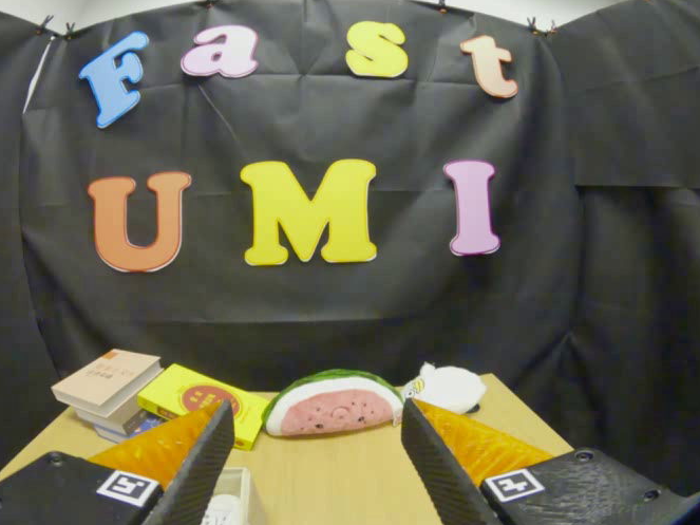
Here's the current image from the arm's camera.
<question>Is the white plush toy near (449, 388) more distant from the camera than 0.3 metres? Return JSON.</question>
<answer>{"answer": true}</answer>
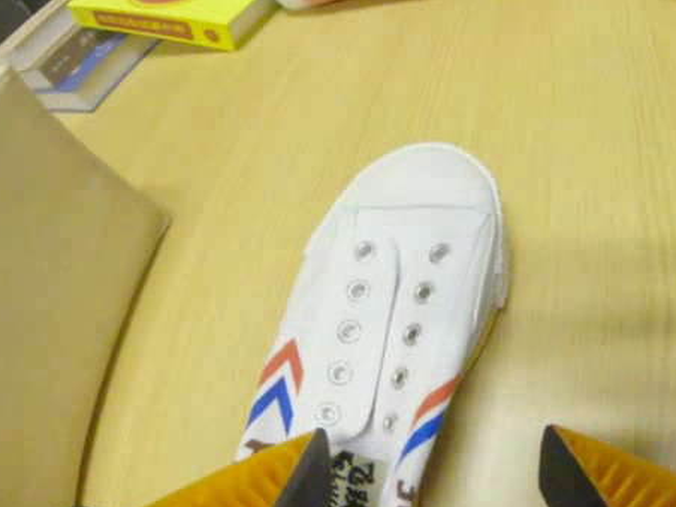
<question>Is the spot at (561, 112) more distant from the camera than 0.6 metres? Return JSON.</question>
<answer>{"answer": false}</answer>
